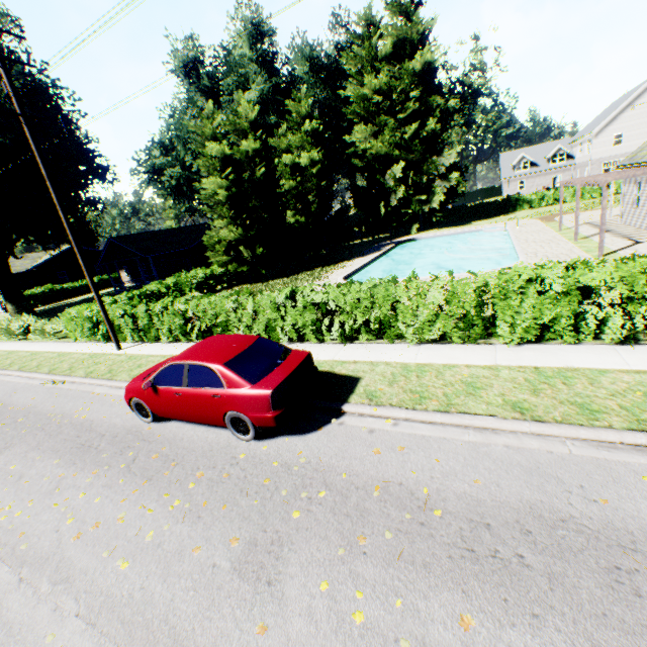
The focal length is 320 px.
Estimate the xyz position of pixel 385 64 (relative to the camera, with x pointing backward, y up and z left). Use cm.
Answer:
(-3434, 2753, -660)

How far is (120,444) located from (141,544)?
319 cm

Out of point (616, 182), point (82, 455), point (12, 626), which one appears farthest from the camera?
point (616, 182)

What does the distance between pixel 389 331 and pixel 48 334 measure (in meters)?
20.1

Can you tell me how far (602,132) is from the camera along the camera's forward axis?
4238 centimetres

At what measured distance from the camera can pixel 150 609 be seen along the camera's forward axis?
3.69 m

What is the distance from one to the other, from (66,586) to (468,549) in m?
5.02

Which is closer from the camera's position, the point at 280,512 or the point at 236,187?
the point at 280,512

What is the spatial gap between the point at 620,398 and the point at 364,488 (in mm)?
4513

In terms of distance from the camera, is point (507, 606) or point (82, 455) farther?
point (82, 455)

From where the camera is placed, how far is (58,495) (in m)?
5.84

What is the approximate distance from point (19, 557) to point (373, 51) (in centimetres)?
4395

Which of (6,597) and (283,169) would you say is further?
(283,169)

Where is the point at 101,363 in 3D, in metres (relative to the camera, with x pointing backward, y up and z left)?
(-12.61, -1.56, 8.65)

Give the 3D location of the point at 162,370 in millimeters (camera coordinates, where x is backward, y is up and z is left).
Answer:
(-7000, -1017, 3489)

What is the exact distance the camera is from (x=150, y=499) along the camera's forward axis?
531 centimetres

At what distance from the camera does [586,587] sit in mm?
3123

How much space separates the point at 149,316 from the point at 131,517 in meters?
10.2

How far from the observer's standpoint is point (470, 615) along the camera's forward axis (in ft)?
10.1

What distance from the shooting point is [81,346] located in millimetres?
15953

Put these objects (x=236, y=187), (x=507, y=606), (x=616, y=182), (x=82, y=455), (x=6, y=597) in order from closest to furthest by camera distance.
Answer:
(x=507, y=606)
(x=6, y=597)
(x=82, y=455)
(x=236, y=187)
(x=616, y=182)

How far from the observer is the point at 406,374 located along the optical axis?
7410 mm

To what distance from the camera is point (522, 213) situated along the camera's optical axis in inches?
1483
